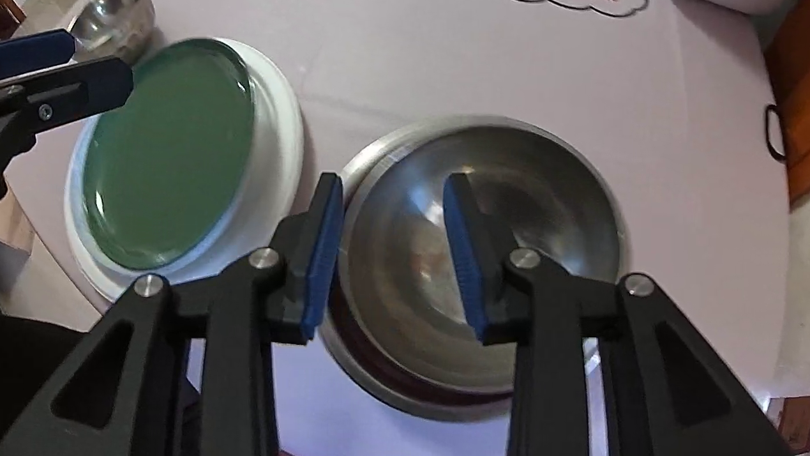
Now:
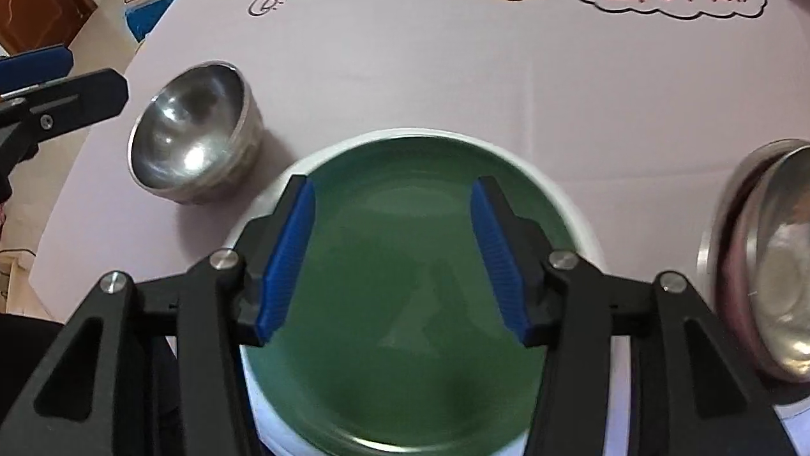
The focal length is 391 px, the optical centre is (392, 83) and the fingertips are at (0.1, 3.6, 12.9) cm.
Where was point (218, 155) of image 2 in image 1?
[108, 35]
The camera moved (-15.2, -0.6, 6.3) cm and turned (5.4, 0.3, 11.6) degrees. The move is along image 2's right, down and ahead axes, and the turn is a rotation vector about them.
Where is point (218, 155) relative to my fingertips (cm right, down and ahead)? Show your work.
Same point in image 1: (108, 35)
Lens distortion: too large to triangulate
Depth ≈ 22.0 cm
Right of the camera ≈ -10.7 cm
Down from the camera ≈ 4.4 cm
From the fingertips = (right, down, depth) - fingertips = (-10.7, 4.4, 22.0) - (0.1, 3.6, 12.9) = (-10.8, 0.8, 9.1) cm
Between the fingers? no
